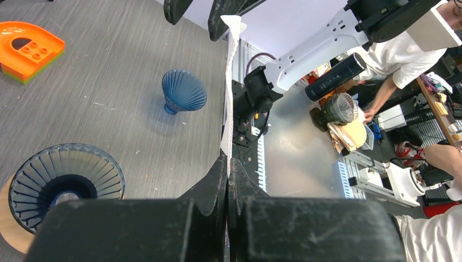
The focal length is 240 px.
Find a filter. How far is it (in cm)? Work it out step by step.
Location: (183, 88)
Endpoints: (182, 69), (186, 110)
Apparent span = √((186 - 182)² + (110 - 69)²) = 41 px
True span ≈ 8.3 cm
Depth = focal length · true span / apparent span = 240 · 8.3 / 41 = 48.6 cm
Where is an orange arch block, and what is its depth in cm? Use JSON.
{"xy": [24, 61], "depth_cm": 37.2}
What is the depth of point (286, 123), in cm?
74.7
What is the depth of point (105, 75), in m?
0.467
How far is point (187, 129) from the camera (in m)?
0.524
